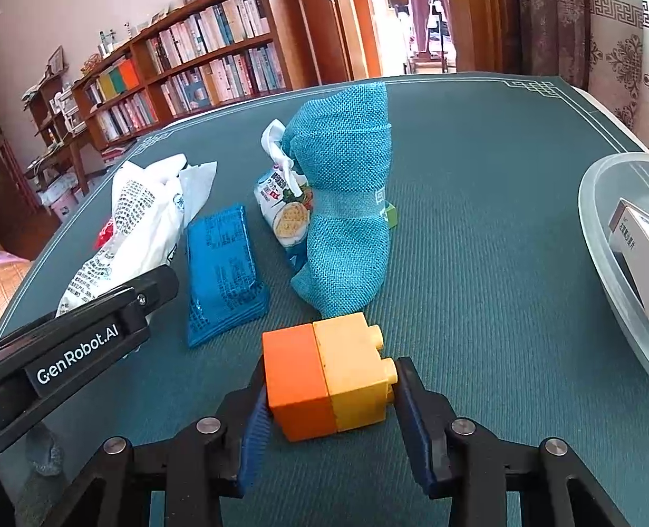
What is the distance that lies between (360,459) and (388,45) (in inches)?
113.01

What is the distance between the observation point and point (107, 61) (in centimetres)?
125.2

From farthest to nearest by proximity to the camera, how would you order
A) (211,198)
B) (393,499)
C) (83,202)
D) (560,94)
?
(83,202), (560,94), (211,198), (393,499)

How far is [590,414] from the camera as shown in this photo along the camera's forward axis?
0.300ft

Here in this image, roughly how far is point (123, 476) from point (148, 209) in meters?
0.146

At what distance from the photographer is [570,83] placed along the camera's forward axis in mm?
524

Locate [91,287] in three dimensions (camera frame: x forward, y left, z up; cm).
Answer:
(13.0, 11.4, -1.0)

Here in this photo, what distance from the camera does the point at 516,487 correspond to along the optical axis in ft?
0.184

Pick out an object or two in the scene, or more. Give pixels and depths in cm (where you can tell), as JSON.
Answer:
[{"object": "clear plastic bowl", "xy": [597, 217]}, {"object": "flat blue packet", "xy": [223, 270], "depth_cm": 17.7}, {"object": "orange-and-yellow toy brick block", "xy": [318, 365], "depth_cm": 10.1}, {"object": "teal table", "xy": [465, 238], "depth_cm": 17.8}, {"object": "rolled blue cloth", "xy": [349, 196], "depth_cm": 13.8}]

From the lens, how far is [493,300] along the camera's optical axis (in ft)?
0.479

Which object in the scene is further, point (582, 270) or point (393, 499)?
point (582, 270)

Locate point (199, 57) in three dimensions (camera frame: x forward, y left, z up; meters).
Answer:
(1.167, 0.568, 0.933)

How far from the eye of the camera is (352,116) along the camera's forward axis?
121 mm

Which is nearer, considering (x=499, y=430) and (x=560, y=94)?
(x=499, y=430)

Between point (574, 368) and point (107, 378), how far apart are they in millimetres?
263

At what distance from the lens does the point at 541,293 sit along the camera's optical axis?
140 millimetres

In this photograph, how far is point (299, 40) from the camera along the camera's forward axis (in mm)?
1078

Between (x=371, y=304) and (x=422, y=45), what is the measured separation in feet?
9.611
